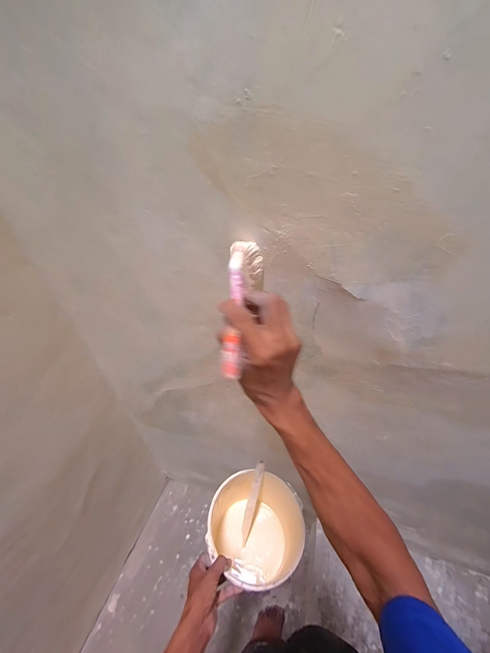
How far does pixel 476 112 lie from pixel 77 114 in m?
0.435

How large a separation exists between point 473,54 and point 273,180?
177 mm

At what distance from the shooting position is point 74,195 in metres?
0.397

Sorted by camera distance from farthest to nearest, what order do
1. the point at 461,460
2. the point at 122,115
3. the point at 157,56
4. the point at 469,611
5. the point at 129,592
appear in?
the point at 129,592 → the point at 469,611 → the point at 461,460 → the point at 122,115 → the point at 157,56

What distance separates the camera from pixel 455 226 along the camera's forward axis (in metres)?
0.269

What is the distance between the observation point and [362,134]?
0.243 m

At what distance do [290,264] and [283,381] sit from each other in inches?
6.40

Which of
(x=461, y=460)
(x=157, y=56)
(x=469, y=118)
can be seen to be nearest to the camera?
(x=469, y=118)

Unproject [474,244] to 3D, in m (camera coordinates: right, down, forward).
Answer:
(0.252, -0.090, 0.277)

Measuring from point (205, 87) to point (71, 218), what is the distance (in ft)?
1.009

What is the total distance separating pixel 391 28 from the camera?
0.654 ft

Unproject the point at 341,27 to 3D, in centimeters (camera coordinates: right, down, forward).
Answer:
(7.8, -24.4, 20.6)

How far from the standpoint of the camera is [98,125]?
0.324 metres

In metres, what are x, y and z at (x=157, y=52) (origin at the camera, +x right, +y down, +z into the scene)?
(-0.088, -0.276, 0.254)

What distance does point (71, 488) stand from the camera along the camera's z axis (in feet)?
2.508

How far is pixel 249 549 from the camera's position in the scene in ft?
2.150

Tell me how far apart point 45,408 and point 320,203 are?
2.502ft

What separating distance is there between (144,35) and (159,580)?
1694 mm

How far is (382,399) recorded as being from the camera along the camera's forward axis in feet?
1.610

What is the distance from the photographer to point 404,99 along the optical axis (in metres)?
0.221

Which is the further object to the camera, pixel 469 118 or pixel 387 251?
pixel 387 251

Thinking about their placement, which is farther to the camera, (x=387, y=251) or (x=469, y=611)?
(x=469, y=611)

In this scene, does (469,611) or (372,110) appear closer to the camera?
(372,110)
